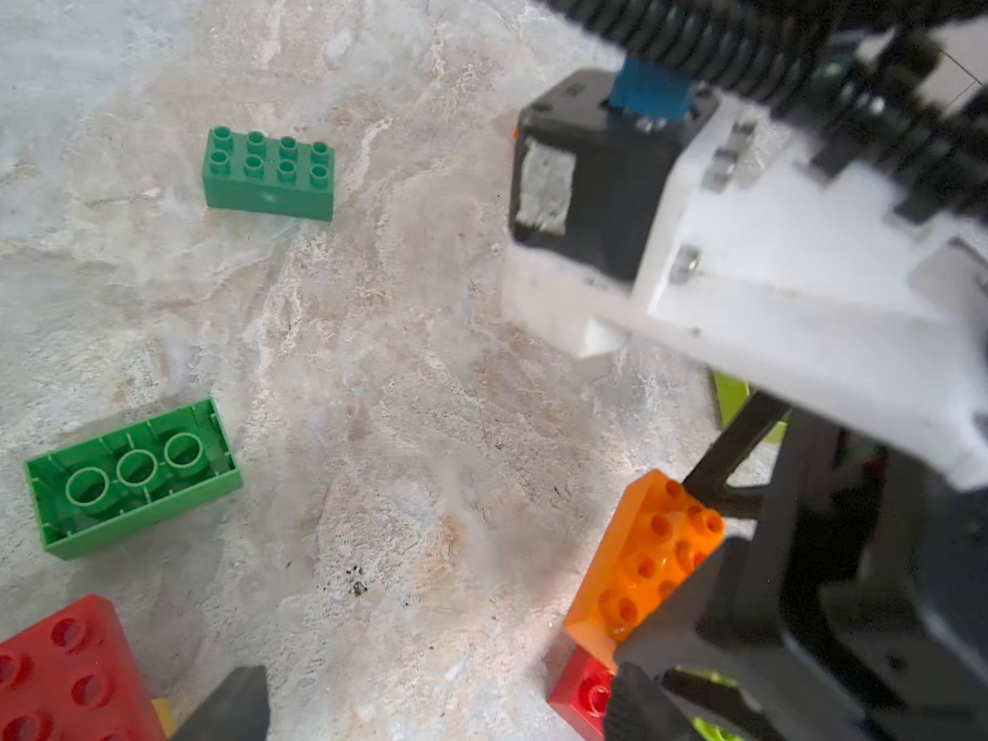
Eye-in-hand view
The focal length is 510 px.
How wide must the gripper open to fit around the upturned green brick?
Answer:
~0.036 m
